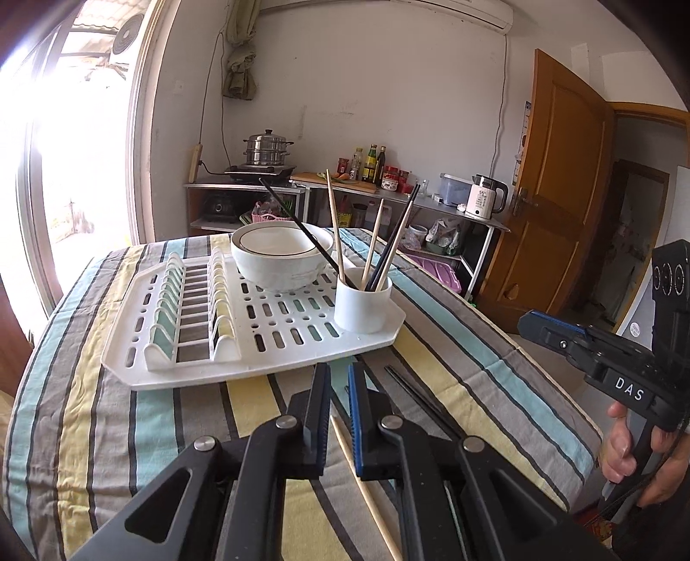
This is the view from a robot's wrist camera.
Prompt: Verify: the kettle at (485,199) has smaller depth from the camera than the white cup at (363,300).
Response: no

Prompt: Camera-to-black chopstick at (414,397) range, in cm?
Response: 26.7

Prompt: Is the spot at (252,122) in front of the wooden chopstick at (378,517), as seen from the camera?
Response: no

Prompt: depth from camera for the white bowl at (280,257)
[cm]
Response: 32.7

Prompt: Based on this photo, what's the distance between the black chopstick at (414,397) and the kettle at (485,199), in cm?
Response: 128.5

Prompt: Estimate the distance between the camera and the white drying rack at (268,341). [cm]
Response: 30.1

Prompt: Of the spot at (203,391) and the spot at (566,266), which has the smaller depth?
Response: spot at (203,391)

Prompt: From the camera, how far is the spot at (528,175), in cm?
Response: 109.8

